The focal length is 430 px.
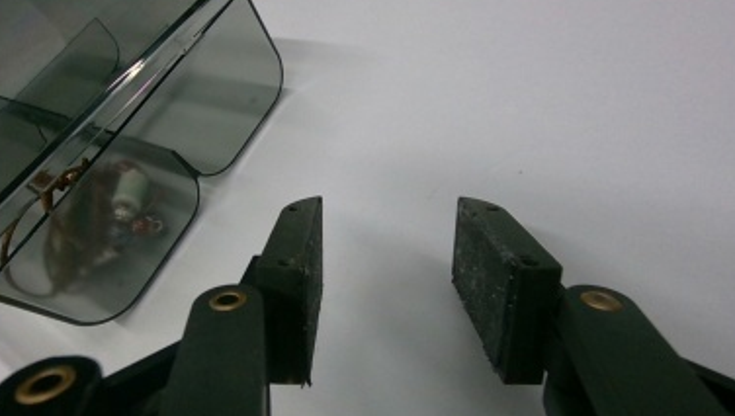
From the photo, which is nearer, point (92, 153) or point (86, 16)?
point (92, 153)

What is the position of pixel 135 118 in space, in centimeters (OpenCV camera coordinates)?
(-7.0, -2.7, 12.5)

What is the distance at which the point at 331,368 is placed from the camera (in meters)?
0.12

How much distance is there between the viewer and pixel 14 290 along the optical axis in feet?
0.35

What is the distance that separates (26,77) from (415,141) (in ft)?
0.80

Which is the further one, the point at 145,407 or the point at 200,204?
the point at 200,204

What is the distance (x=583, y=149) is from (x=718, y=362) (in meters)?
0.06

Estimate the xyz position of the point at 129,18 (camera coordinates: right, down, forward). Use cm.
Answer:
(-11.4, -9.1, 19.8)

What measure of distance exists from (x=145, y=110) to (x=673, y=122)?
0.16m

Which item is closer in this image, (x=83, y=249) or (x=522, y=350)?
(x=522, y=350)

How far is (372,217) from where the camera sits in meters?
0.14

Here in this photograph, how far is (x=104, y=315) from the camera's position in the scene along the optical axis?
5.26 inches

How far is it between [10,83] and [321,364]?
10.07 inches

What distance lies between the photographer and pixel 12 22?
22.9cm

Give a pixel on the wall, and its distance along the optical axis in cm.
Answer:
[100,221], 12.4 cm

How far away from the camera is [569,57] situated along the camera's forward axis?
0.15m

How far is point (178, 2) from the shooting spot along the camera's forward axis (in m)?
0.17

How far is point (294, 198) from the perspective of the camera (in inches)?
5.88
